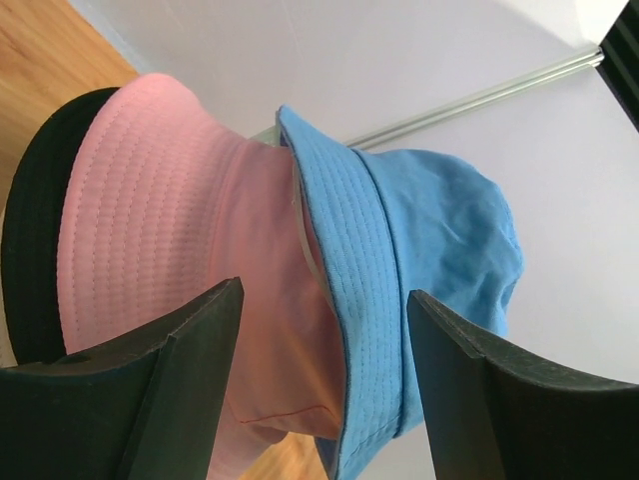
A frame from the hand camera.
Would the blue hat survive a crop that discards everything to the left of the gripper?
yes

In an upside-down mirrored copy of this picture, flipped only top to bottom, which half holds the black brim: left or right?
left

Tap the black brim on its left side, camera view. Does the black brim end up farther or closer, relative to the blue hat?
closer

